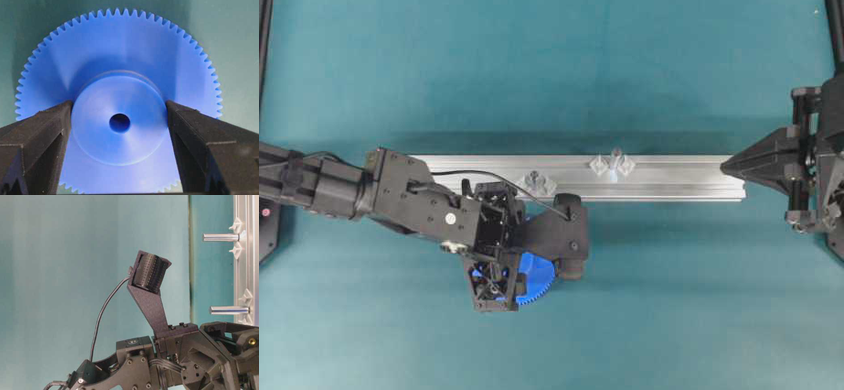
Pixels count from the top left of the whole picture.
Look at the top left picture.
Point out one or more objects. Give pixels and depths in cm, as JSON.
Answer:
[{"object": "large gear", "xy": [122, 66], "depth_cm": 15.5}]

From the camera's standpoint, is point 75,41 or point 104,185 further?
point 104,185

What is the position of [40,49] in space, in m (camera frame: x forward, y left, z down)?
(0.152, 0.047, -0.026)

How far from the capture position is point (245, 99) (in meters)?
0.18

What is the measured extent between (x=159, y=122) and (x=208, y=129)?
0.150 ft

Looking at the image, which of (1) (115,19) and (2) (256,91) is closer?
(1) (115,19)

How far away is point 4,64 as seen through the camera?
16.6 centimetres

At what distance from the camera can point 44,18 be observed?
0.16 metres

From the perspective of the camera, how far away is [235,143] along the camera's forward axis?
0.321ft

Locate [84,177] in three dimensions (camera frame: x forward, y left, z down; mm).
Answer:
(178, 28, 49)

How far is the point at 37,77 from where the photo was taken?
0.512 ft

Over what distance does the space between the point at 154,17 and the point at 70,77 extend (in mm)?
56

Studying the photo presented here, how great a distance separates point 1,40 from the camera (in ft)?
0.53

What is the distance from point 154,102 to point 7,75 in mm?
89

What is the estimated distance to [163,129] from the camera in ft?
0.52

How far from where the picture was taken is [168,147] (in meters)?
0.17

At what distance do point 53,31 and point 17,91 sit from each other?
4.7 cm
